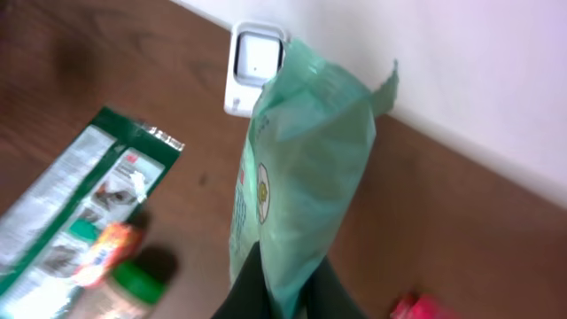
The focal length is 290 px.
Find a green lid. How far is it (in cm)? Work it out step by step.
Pixel: (135, 280)
Edge pixels: (116, 268), (159, 298)
Size in the image = √((159 - 116)² + (298 - 268)²) = 52 px
Physical size ≈ 6.4 cm
Depth = focal length × physical size / size in the image = 290 × 6.4 / 52 = 35.7 cm
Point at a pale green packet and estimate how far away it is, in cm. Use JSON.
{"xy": [315, 164], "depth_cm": 7.1}
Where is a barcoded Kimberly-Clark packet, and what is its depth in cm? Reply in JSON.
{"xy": [87, 194], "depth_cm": 39.0}
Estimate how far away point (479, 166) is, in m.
0.577
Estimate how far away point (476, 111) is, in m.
0.490
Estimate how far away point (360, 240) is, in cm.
47.6
